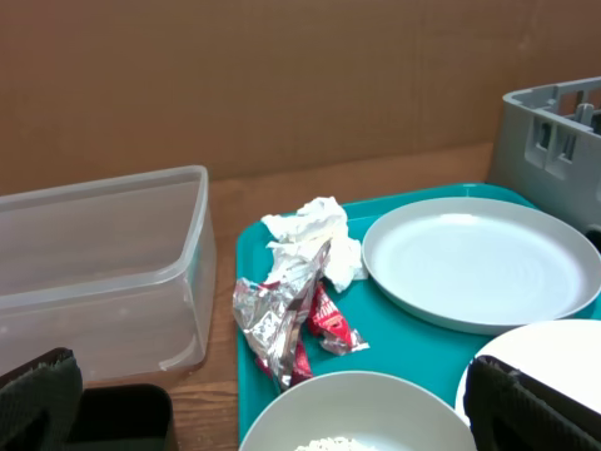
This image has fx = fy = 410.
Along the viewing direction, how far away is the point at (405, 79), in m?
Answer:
Roughly 0.570 m.
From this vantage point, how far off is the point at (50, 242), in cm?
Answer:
41.1 cm or so.
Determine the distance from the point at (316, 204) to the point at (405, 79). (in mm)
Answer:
Somewhere around 269 mm.
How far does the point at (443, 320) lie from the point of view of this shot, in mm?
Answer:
Depth: 304 mm.
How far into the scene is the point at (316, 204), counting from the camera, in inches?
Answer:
Close to 16.4 in.
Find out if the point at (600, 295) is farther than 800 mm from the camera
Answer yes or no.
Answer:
no
